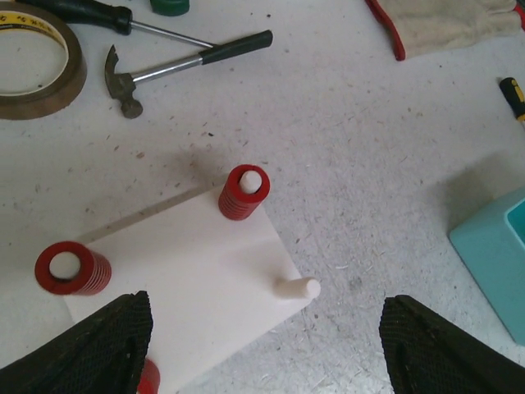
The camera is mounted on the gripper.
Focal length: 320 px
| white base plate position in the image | [189, 272] |
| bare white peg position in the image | [299, 287] |
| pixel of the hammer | [165, 69] |
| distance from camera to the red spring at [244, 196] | 0.22 m |
